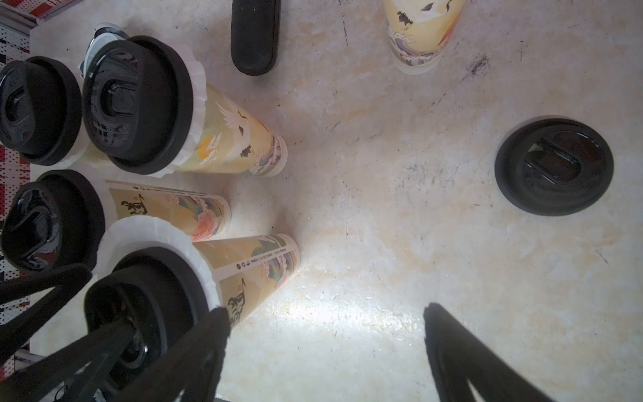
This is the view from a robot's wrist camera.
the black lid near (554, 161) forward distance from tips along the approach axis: 5.7 in
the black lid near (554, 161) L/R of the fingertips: right
